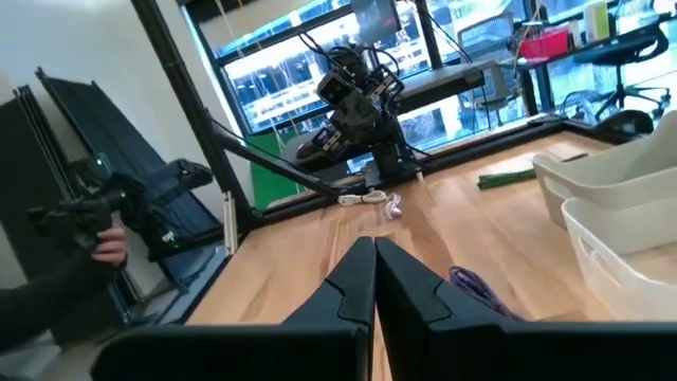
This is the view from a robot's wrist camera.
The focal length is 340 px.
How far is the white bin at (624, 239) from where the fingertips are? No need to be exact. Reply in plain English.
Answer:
That's about 13 inches.
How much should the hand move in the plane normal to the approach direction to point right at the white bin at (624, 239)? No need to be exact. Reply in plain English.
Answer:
You'd move 10 inches to the right and 4 inches down.
